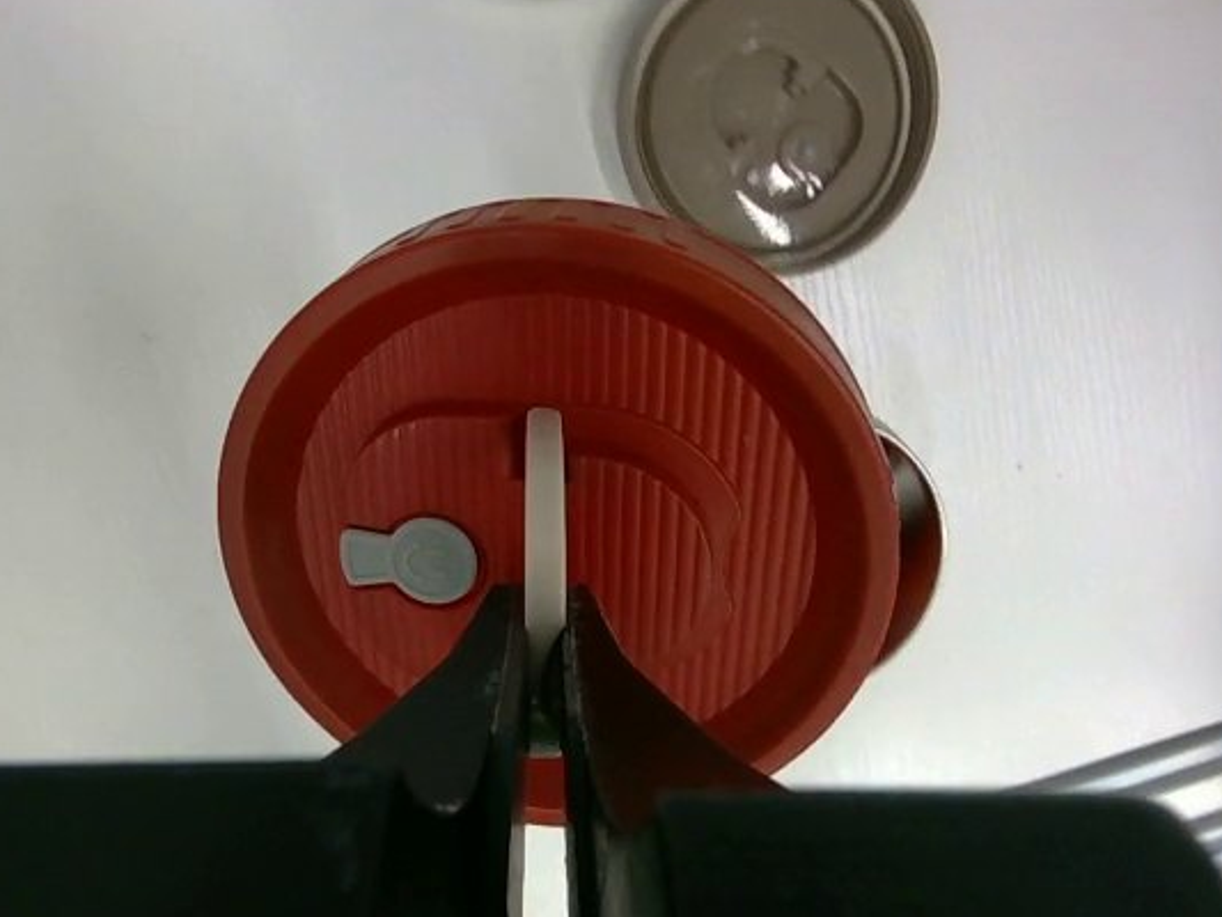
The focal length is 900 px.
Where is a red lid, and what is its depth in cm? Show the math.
Location: (734, 523)
Endpoints: (224, 450), (894, 504)
Apparent span = sqrt((894 - 224)^2 + (504 - 450)^2) = 672 px
Physical span ≈ 10.9 cm
Depth = focal length * physical span / apparent span = 900 * 10.9 / 672 = 14.6 cm
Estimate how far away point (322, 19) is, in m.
0.312
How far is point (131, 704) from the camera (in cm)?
36.3
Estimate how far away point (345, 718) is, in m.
0.163
